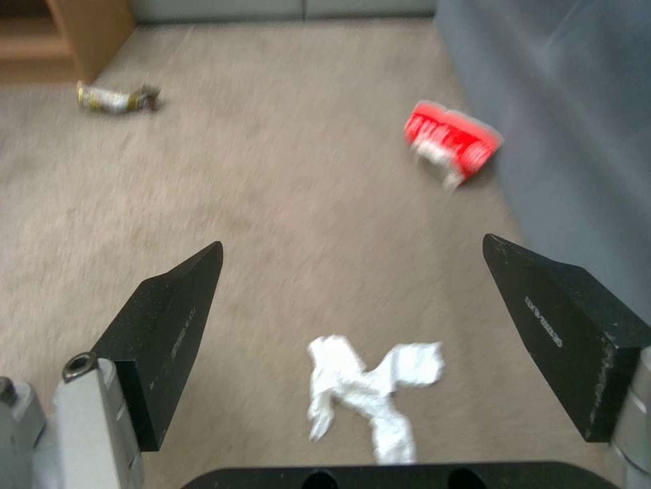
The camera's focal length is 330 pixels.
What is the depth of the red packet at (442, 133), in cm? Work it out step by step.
True span ≈ 16.7 cm
Edges: (414, 109), (480, 167)
Span in the image = √((480 - 414)² + (167 - 109)²) = 88 px
Distance from the camera = focal length × true span / span in the image = 330 × 16.7 / 88 = 62.6 cm
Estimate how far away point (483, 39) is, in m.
0.602
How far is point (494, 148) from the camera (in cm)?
57.6
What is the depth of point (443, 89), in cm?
75.7
